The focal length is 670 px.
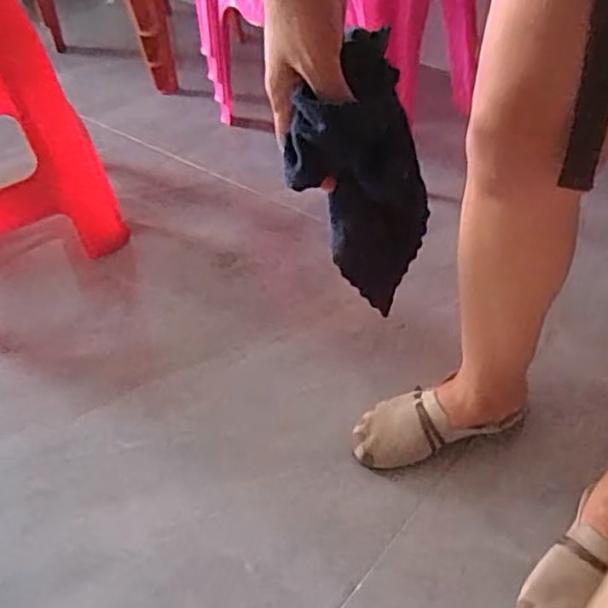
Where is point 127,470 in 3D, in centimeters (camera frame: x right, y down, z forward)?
(-20.8, 19.7, 78.1)

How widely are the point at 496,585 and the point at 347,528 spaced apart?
159mm

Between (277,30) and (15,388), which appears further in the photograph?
(15,388)

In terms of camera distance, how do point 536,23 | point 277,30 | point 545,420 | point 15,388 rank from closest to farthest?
point 277,30
point 536,23
point 545,420
point 15,388

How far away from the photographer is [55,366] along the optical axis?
90.0 centimetres

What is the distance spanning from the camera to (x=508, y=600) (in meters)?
0.65

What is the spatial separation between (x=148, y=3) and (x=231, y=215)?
1.634 feet

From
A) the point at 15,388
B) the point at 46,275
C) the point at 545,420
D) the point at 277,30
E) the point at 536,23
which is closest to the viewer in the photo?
the point at 277,30

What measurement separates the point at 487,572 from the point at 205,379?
1.367ft

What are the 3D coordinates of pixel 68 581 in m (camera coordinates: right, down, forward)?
(-0.245, 0.290, 0.683)

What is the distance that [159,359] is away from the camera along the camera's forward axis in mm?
909

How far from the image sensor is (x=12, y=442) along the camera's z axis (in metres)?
0.81

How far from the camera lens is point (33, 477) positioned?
0.77 meters

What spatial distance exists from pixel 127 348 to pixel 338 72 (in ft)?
2.03

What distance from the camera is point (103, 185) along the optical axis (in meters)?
1.04

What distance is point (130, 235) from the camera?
1110 mm

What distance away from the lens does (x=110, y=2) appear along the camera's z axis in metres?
1.94

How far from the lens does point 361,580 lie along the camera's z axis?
662mm

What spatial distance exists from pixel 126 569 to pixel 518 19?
620mm

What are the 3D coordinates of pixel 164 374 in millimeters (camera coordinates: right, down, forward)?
(-186, 96, 888)

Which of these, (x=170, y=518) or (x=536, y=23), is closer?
(x=536, y=23)

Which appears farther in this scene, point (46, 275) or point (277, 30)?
point (46, 275)

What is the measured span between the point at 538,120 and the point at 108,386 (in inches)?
24.68
